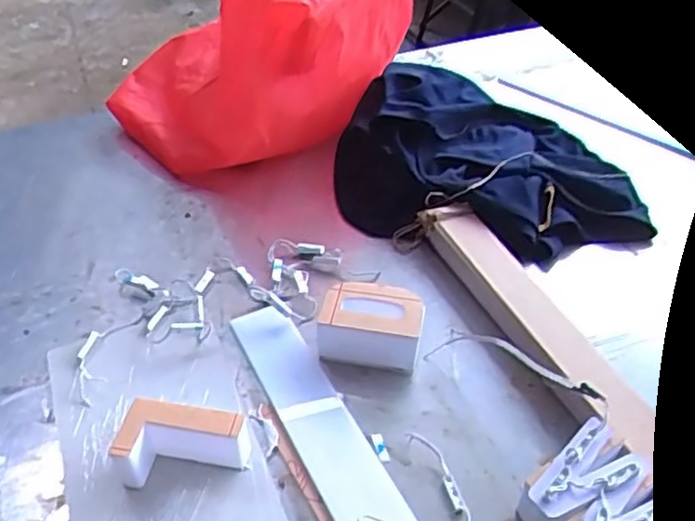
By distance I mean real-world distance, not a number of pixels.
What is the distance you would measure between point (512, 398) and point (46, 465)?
1.176 ft

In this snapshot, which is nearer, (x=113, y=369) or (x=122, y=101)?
(x=113, y=369)

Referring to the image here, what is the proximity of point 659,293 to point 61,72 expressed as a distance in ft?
7.895

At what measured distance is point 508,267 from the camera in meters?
0.611

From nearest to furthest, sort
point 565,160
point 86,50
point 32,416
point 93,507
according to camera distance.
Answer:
point 93,507, point 32,416, point 565,160, point 86,50

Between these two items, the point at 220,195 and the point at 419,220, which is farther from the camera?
the point at 220,195

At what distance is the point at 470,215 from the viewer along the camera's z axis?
2.151ft

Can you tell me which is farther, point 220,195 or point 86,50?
point 86,50

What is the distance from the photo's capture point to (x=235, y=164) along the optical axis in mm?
764

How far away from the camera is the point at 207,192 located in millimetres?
751

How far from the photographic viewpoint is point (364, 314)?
55.1 centimetres

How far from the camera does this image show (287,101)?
0.758m

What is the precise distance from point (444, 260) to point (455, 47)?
44.6 cm

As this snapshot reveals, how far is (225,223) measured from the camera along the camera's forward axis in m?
0.727

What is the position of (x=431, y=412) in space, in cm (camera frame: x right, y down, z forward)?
(6.6, 11.9, 53.4)

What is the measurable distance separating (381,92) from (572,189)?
0.241 m

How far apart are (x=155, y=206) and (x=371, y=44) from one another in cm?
31.4

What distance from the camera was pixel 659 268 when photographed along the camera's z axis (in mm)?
698

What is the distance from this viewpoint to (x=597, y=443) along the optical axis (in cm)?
45.9

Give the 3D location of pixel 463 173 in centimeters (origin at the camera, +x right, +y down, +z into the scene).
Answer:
(11.7, -8.7, 68.4)

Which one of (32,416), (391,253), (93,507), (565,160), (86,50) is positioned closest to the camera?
(93,507)

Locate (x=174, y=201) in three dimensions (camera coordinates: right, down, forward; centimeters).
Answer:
(-18.6, -6.3, 73.2)

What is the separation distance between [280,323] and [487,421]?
19.4cm
